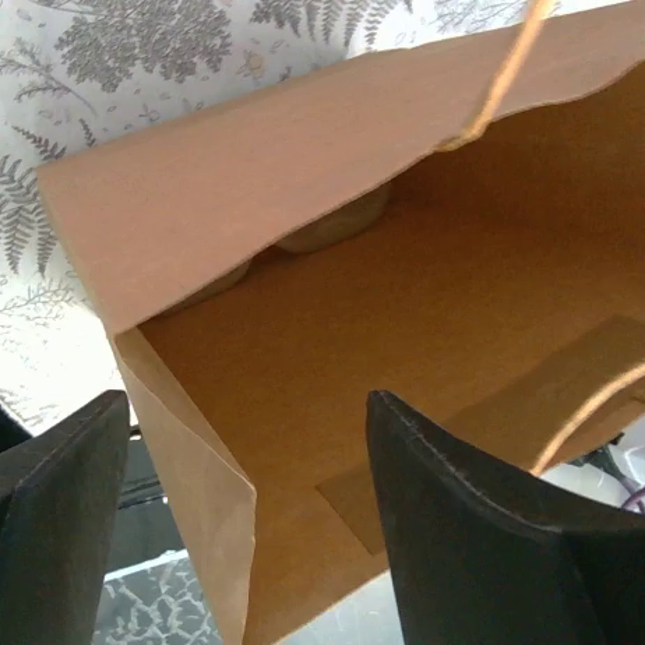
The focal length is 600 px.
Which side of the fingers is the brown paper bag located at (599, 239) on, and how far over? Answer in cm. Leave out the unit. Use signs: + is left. -16.8
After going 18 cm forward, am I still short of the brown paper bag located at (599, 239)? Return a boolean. False
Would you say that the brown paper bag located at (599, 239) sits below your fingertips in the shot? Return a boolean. False
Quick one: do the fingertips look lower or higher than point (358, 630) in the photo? Higher
